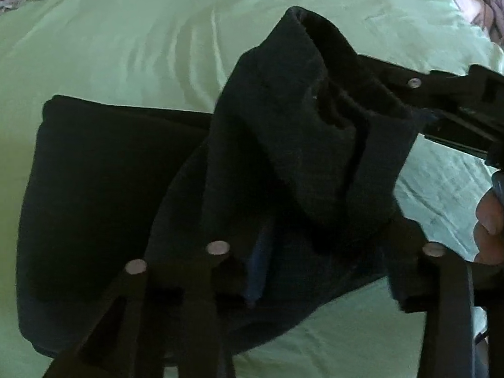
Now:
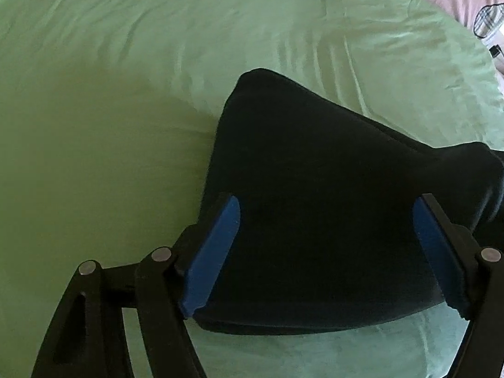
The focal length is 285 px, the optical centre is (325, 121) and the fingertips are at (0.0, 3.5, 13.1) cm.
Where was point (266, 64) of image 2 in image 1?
[109, 77]
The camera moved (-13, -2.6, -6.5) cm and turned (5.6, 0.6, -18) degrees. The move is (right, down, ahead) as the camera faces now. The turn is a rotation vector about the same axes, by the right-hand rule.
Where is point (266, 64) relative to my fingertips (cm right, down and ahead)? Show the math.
Match in image 1: (109, 77)
Lens distortion: too large to triangulate
Depth ≈ 28.8 cm
Right of the camera ≈ -6.2 cm
Down from the camera ≈ -5.9 cm
Offset = (right, down, depth) - fingertips = (-6.2, -5.9, 28.8) - (0.0, 3.5, 13.1) = (-6.2, -9.4, 15.7) cm
Would the fingertips close on that exact spot? no
